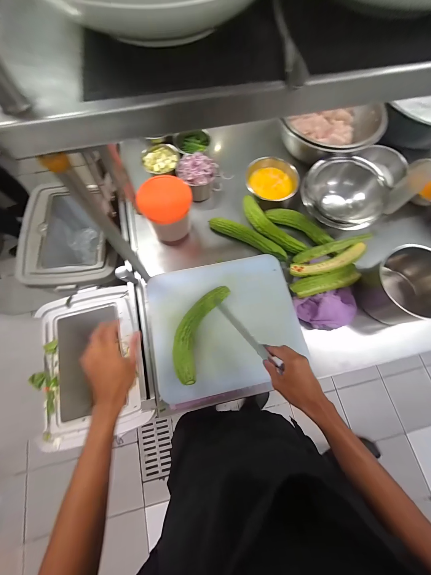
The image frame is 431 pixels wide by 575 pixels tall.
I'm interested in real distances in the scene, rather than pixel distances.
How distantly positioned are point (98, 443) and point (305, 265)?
2.066ft

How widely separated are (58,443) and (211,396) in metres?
0.521

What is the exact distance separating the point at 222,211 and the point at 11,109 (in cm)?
67.4

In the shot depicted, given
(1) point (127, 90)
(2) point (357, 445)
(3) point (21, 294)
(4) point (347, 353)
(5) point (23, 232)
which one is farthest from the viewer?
(3) point (21, 294)

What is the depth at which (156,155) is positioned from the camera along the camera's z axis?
691 mm

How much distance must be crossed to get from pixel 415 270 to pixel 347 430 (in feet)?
1.741

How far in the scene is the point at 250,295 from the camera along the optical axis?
2.261 ft

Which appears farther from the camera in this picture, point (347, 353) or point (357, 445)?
point (347, 353)

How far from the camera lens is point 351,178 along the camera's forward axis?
0.668 meters

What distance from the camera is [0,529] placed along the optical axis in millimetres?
1193

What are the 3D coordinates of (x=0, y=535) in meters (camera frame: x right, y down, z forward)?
(-1.180, 1.364, 1.198)

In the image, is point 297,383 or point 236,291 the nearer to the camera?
point 297,383

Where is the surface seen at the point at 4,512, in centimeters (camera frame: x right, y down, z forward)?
(-116.5, 124.5, 120.6)

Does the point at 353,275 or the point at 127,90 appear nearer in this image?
the point at 127,90

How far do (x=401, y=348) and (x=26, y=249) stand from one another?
1.391 m

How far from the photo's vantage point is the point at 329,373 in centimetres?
60.4

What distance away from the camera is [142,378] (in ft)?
1.894

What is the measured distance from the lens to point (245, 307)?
68.9cm

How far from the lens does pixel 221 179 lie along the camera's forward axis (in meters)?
0.774

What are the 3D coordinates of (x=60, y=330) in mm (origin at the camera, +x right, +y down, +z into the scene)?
(-543, 150, 765)

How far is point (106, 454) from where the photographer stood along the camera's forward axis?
350 millimetres

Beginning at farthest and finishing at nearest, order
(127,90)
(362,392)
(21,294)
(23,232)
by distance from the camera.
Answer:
(21,294) → (362,392) → (23,232) → (127,90)

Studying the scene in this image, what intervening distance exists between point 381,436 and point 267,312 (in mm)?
1318
